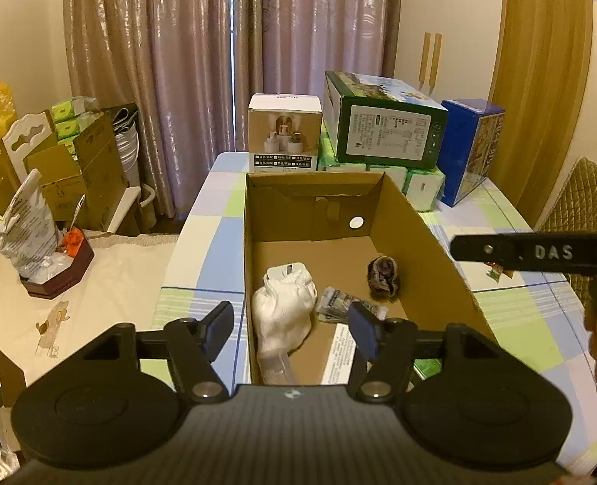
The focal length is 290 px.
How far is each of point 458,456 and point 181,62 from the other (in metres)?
1.613

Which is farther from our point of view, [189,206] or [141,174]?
[189,206]

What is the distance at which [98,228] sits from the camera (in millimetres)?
913

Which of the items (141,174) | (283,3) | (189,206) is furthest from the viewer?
(189,206)

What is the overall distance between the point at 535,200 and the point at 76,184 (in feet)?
5.692

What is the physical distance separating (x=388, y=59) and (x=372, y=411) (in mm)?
1588

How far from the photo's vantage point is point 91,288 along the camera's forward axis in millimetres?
688

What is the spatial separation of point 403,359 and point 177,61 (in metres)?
1.582

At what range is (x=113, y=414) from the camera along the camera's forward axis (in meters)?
0.044

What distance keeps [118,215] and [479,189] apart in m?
1.317

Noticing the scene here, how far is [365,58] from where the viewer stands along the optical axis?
1235 millimetres

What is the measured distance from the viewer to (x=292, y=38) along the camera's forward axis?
1156 millimetres

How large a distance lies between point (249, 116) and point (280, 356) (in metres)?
0.397

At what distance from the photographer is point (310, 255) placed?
0.461 metres

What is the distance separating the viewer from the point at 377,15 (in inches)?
41.65

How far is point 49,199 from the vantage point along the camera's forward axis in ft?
2.468

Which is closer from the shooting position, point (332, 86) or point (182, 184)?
point (332, 86)

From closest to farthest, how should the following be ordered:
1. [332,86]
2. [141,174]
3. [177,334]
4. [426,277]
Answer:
1. [177,334]
2. [426,277]
3. [332,86]
4. [141,174]

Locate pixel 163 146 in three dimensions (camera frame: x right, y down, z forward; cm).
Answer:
(-76.8, -54.8, 145.3)

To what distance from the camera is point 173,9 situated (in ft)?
3.158

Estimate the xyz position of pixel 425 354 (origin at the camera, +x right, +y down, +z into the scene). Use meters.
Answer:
(0.043, 0.038, 0.086)

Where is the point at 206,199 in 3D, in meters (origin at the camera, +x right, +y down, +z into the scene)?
(-0.187, -0.088, 0.563)

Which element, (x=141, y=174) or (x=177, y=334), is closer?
(x=177, y=334)
